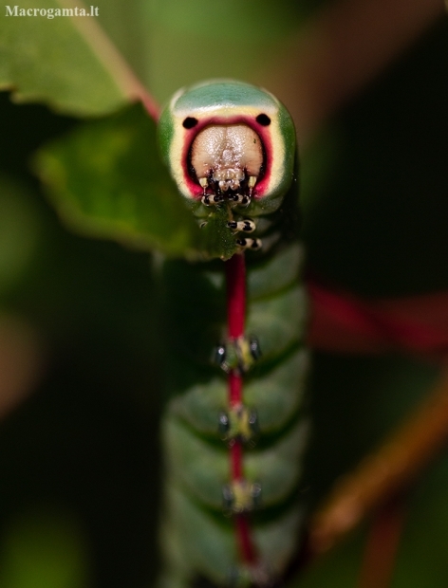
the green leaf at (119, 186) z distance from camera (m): 0.099
